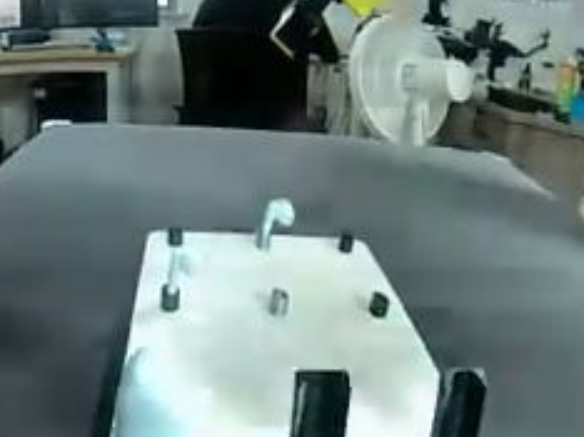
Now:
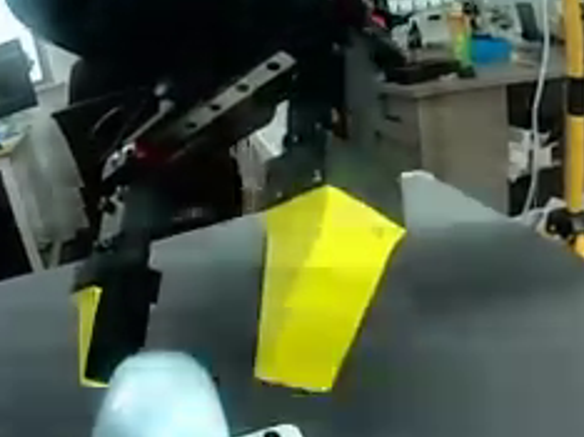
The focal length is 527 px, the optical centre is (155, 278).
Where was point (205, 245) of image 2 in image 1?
[304, 143]
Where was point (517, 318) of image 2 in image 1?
[554, 254]
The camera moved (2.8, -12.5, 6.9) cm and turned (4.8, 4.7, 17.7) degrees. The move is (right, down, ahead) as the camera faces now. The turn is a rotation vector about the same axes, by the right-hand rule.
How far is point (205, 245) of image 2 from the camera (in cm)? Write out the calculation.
Match in image 1: (304, 143)
Lens distortion: too large to triangulate
Depth by eye ≈ 60.6 cm
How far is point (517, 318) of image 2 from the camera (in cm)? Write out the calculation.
Match in image 1: (554, 254)
Lens distortion: too large to triangulate
Depth by eye ≈ 34.1 cm
